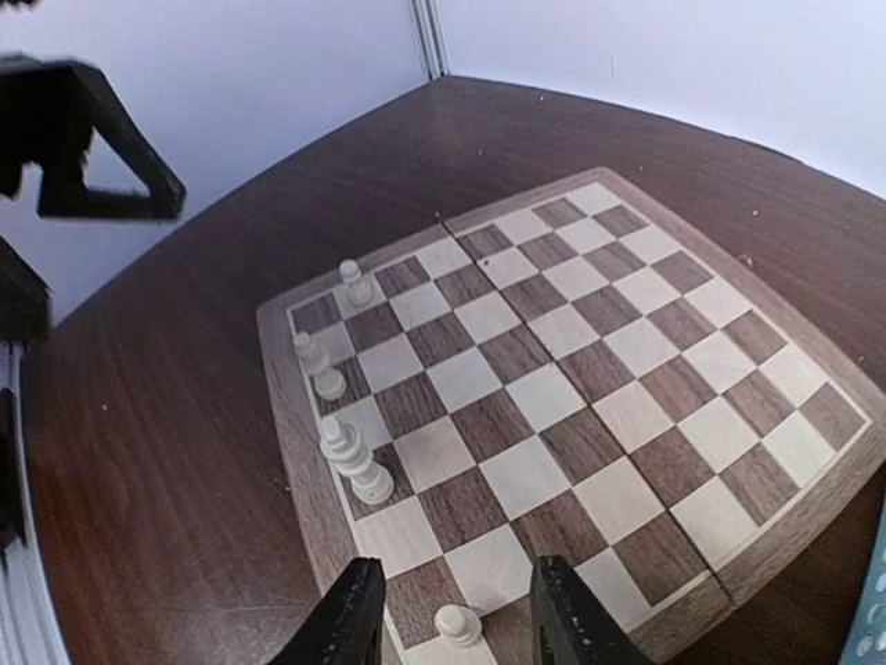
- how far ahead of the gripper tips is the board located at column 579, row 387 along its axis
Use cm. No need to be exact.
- 13 cm
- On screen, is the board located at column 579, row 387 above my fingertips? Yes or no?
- yes
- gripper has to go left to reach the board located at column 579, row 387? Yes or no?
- no
